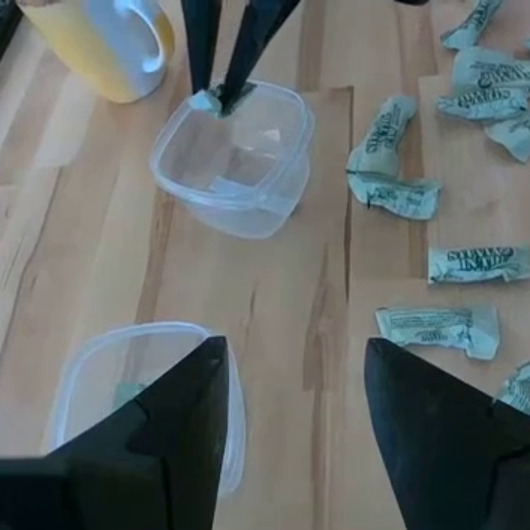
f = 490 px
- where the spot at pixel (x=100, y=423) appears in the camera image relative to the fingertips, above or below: below
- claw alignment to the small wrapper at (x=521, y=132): right by 14.4 centimetres / up by 3.7 centimetres
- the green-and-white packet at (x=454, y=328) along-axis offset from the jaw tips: 11.9 centimetres
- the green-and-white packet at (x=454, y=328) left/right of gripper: right
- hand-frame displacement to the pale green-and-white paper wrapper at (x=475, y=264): right by 10.2 centimetres / down by 2.4 centimetres / forward by 13.8 centimetres
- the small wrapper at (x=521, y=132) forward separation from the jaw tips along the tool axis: 19.5 centimetres
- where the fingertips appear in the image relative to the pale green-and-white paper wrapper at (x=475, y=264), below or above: below
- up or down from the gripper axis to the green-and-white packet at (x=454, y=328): down
